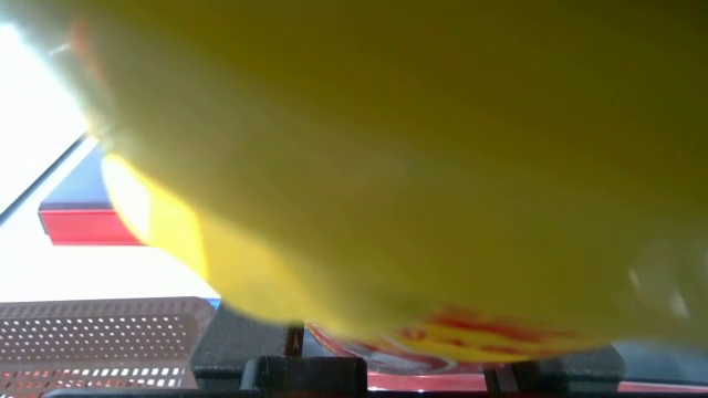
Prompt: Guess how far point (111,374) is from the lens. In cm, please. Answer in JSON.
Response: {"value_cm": 38.2}

